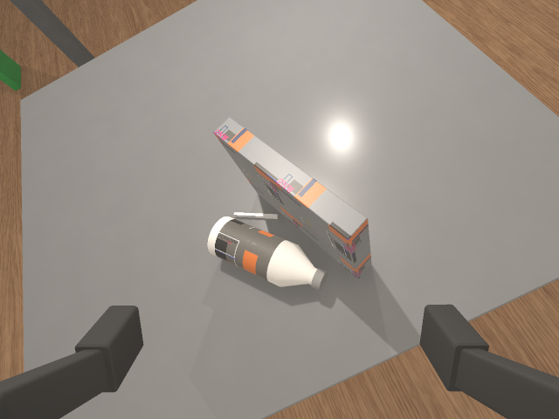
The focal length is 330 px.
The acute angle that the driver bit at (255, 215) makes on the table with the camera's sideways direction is 9°.
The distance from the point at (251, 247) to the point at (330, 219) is 18.1 centimetres.
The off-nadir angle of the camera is 29°.
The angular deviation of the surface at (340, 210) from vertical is 90°.
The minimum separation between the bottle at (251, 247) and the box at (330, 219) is 2.5 centimetres.
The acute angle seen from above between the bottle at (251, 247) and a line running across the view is 27°.
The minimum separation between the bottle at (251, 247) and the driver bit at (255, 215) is 2.3 centimetres.
